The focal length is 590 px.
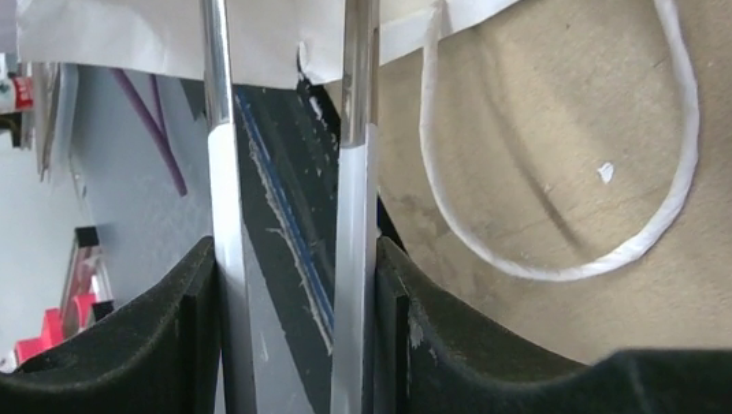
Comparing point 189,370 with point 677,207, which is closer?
point 189,370

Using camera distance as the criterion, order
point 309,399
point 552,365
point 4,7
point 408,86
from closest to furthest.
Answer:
point 552,365, point 408,86, point 309,399, point 4,7

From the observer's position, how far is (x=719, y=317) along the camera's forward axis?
16.3 cm

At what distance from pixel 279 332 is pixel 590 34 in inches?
9.48

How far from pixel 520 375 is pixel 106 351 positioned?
51mm

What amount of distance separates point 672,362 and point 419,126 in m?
0.214

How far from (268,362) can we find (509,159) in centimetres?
22.1

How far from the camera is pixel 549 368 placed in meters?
0.074

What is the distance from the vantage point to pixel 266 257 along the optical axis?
0.350 meters

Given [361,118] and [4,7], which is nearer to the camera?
[361,118]

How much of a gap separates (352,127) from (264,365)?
27.5cm

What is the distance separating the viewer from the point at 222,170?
12.1 cm

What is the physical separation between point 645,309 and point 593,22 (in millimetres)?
85

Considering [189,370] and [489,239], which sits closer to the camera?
[189,370]

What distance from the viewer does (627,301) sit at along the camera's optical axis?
183 mm

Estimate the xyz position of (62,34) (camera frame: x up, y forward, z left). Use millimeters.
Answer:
(64, 205, 112)

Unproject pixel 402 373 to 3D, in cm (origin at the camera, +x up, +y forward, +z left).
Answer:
(-2.5, 8.9, -0.5)

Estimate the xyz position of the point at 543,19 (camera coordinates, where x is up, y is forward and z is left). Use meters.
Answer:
(0.060, 0.193, -0.056)

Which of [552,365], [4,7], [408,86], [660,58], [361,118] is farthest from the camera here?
[4,7]

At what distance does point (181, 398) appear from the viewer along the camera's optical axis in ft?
0.268

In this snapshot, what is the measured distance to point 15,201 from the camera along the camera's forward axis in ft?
8.624

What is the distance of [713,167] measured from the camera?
0.160 meters

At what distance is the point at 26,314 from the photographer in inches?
95.83
